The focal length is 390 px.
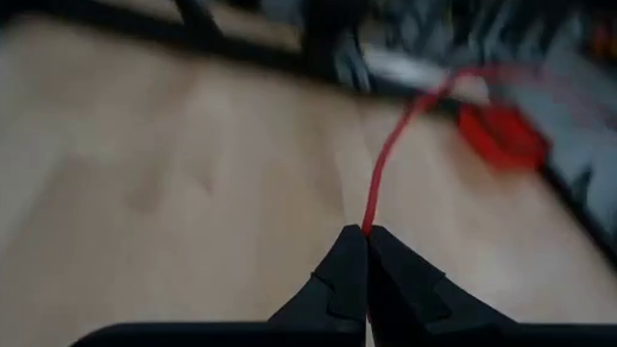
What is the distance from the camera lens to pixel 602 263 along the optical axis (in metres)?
0.45

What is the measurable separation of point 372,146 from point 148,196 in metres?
0.28

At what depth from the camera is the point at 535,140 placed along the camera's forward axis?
0.57 m

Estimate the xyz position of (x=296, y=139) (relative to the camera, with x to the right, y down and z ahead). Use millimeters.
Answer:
(-13, -39, 454)

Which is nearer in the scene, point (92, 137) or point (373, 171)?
point (92, 137)

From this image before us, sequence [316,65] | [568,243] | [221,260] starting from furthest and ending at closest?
[316,65] > [568,243] > [221,260]

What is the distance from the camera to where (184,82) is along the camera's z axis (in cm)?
47.7

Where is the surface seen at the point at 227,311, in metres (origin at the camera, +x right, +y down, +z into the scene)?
(-0.057, 0.098, 0.275)

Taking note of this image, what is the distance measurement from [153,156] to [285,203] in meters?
0.13

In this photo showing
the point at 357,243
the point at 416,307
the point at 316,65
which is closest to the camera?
the point at 416,307

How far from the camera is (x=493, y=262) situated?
1.294 feet

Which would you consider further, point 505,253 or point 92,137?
point 505,253

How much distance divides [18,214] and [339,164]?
0.29m

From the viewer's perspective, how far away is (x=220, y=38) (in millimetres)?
541

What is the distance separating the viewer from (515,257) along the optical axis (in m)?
0.41

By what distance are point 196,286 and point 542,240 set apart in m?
0.40

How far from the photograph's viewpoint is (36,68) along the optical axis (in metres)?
0.42

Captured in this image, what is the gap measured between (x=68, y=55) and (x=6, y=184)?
21.0 cm

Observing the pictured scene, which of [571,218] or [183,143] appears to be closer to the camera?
[183,143]

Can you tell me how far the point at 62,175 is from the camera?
0.32 meters

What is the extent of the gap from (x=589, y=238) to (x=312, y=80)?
43.5cm

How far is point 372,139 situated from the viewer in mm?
505

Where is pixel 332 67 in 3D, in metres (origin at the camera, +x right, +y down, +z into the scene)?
(0.036, -0.156, 0.568)
